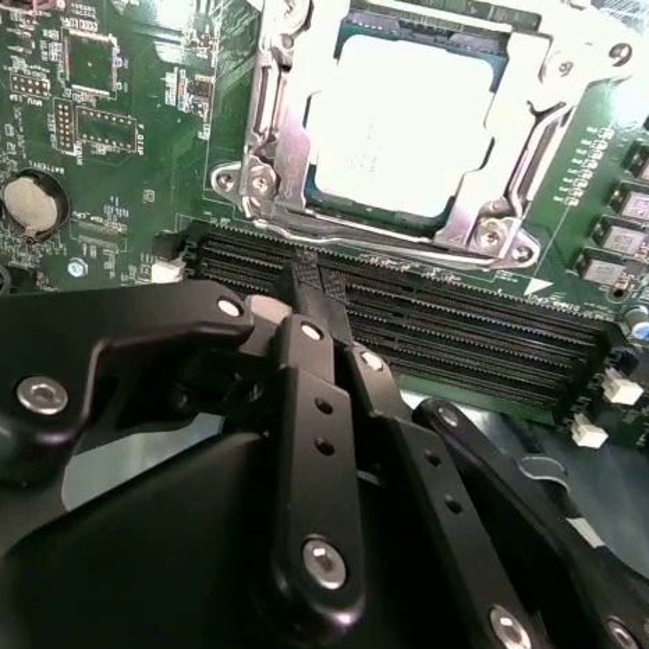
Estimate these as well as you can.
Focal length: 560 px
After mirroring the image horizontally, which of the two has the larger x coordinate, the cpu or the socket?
The socket
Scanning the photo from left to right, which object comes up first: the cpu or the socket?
The socket
